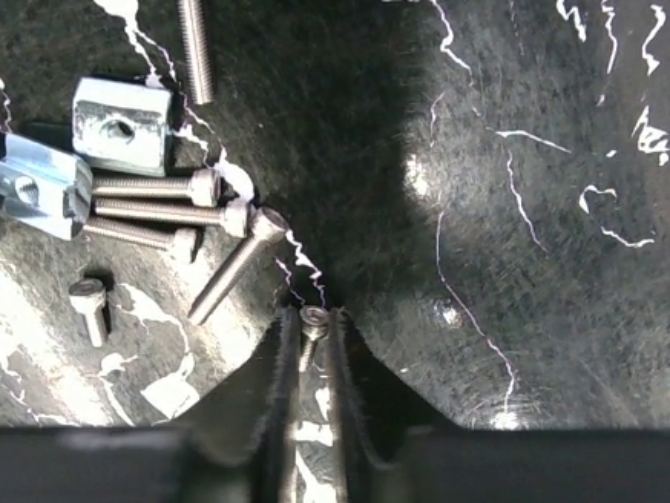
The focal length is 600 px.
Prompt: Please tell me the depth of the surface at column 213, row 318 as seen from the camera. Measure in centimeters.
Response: Estimated at 15.2 cm.

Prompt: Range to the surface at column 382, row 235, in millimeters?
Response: The surface at column 382, row 235 sits about 143 mm away.

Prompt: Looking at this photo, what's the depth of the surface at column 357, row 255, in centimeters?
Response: I'd say 14.5 cm.

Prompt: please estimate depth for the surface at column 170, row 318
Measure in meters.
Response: The depth is 0.151 m.

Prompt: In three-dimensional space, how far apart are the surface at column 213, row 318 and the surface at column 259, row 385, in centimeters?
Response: My estimate is 5.9 cm.

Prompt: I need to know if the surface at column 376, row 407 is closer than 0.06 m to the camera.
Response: no

